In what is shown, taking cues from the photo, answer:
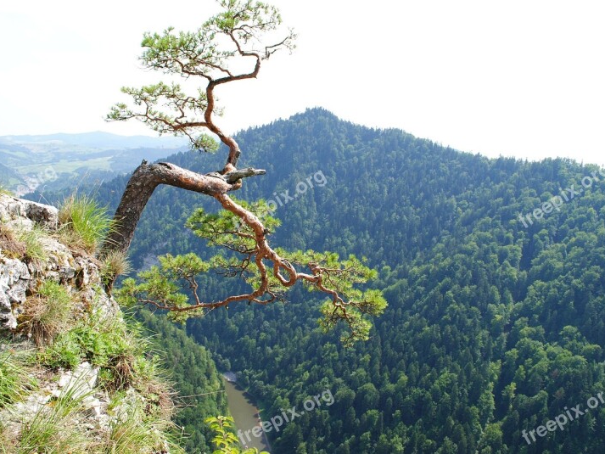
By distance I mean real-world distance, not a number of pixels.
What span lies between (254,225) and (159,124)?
2846 millimetres

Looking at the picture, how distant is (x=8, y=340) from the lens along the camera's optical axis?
3614 mm

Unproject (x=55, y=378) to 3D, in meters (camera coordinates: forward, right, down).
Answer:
(3.65, -2.12, 1.30)

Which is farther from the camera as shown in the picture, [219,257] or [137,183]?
[219,257]

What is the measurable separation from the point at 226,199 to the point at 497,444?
3437 inches

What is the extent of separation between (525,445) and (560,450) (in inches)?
212

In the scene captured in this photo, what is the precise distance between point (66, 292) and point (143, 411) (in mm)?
1454

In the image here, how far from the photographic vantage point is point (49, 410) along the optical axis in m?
3.15

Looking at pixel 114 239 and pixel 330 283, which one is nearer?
pixel 114 239

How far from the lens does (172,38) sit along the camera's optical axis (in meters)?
6.52

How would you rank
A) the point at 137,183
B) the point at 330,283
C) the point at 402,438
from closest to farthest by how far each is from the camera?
the point at 137,183 < the point at 330,283 < the point at 402,438

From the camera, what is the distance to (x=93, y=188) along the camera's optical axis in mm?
5616

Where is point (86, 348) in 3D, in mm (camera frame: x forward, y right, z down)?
(4150, -2103, 1183)

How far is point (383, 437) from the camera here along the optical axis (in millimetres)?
77056

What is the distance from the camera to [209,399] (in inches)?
3003

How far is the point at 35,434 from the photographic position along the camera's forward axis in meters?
2.91

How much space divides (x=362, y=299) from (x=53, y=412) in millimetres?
6108

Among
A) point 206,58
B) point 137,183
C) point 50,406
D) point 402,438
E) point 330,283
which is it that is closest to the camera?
point 50,406

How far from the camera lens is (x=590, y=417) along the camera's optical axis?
74.7 m

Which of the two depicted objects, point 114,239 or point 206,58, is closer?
point 114,239

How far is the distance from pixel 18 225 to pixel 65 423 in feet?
7.91

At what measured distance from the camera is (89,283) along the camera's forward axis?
4963 mm

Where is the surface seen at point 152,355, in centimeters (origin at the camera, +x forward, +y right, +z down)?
(526, -186, 158)
